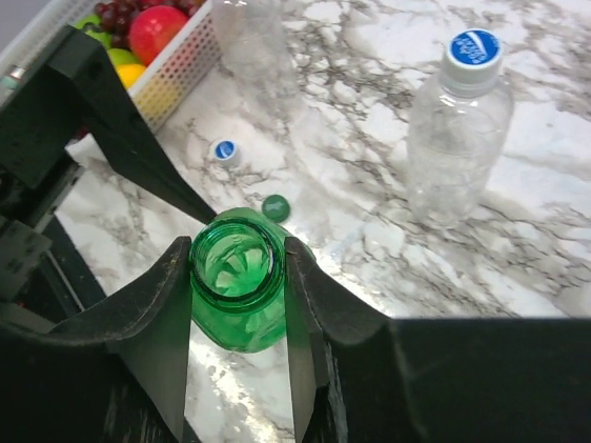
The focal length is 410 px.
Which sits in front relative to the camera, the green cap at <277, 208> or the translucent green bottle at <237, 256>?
translucent green bottle
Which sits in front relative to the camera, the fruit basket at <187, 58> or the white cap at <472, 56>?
white cap
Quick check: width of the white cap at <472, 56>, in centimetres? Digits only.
3
